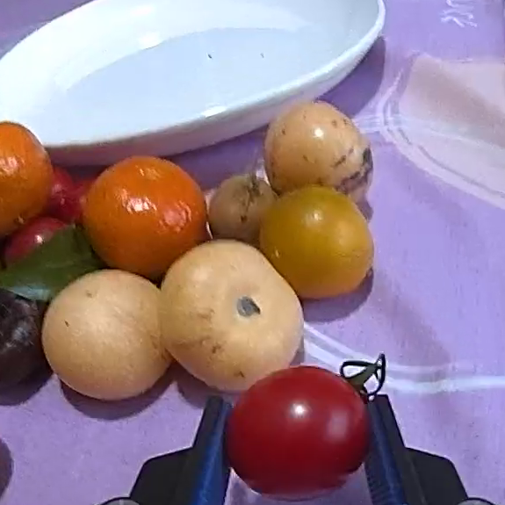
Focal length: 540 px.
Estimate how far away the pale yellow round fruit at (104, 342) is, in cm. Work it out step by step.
Real size ≈ 4.1 cm
Endpoints: (93, 272), (113, 400)
Apparent size = √((113 − 93)² + (400 − 272)²) = 130 px
Distance = focal length × real size / apparent size = 540 × 4.1 / 130 = 17.0 cm
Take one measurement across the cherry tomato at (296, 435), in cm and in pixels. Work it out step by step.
Real size ≈ 2.9 cm
Endpoints: (296, 366), (296, 499)
Apparent size = 499 − 366 = 133 px
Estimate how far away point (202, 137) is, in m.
0.23
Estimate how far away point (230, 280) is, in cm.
15.5
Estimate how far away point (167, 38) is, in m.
0.36
